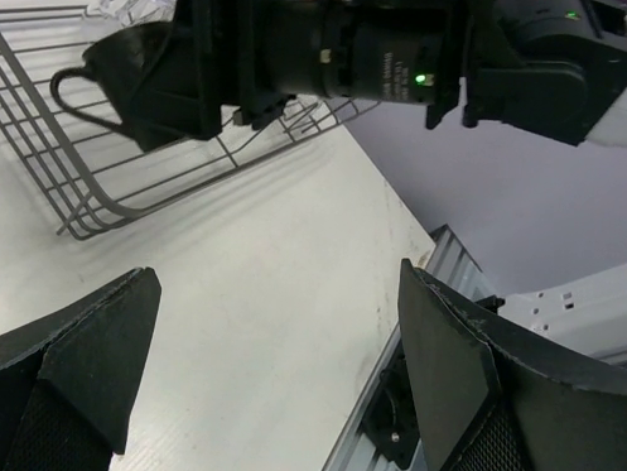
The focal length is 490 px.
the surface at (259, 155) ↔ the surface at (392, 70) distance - 327 mm.
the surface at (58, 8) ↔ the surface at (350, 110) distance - 437 mm.
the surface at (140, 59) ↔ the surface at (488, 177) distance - 564 mm.
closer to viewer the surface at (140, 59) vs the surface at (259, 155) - The surface at (140, 59).
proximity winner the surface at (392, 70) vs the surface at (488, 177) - The surface at (392, 70).
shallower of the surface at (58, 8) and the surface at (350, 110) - The surface at (58, 8).
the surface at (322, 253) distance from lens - 583 mm.
